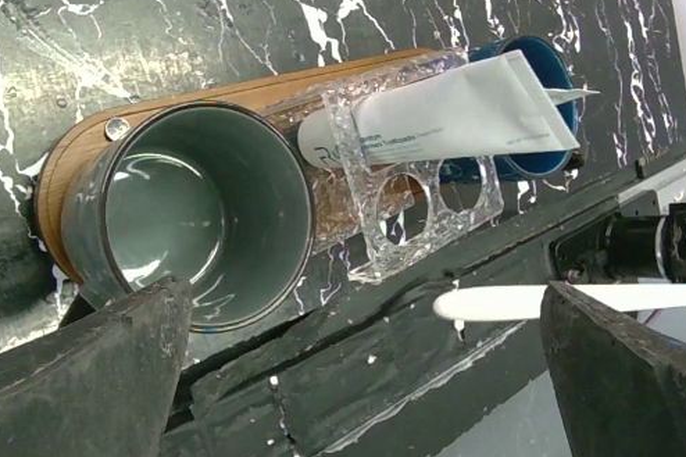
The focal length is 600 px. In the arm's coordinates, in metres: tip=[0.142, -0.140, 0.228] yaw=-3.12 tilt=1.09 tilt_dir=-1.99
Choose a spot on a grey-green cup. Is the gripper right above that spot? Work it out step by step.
Grey-green cup: pixel (189, 202)
Spot straight below the gripper: (107, 269)
Offset right in the picture ≈ 0.028 m
Offset up in the picture ≈ 0.034 m
Picture right, in the arm's axes = (cos(yaw), sin(yaw)) = (cos(-3.12), sin(-3.12)) = (-1.000, -0.022)
Picture up, in the arm's axes = (-sin(yaw), cos(yaw)) = (0.022, -1.000)
Move = offset right * picture right + offset up * picture up = 0.028 * (-1.000, -0.022) + 0.034 * (0.022, -1.000) = (-0.027, -0.035) m
Target = tip + move = (0.142, -0.140) + (-0.027, -0.035) = (0.115, -0.175) m
Distance to move = sqrt((-0.027)^2 + (-0.035)^2) = 0.044 m
Lined up (within 0.02 m)? 0.044 >= 0.02, so no
